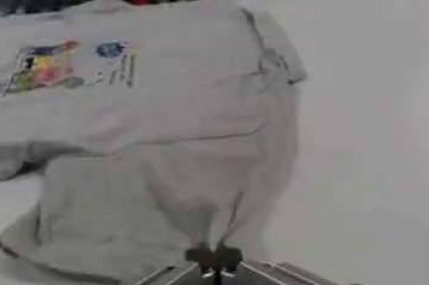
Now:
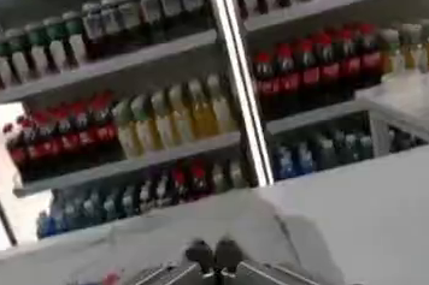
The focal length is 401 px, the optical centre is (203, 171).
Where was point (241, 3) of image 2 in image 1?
out of view
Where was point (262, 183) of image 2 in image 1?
hidden
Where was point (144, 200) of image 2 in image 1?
hidden
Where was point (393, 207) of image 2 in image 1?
[334, 32]
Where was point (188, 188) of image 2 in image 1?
hidden
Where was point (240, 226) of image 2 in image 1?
[176, 32]
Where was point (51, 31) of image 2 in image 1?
out of view
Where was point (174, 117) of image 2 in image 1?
out of view
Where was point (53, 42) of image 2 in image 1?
out of view
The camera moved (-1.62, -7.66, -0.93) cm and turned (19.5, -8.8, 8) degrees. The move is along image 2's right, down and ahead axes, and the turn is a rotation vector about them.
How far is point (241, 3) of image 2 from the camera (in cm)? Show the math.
In image 1: out of view, so can't triangulate
Depth: about 132.1 cm
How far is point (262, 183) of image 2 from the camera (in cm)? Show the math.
In image 1: hidden, so can't triangulate
Depth: about 136.7 cm
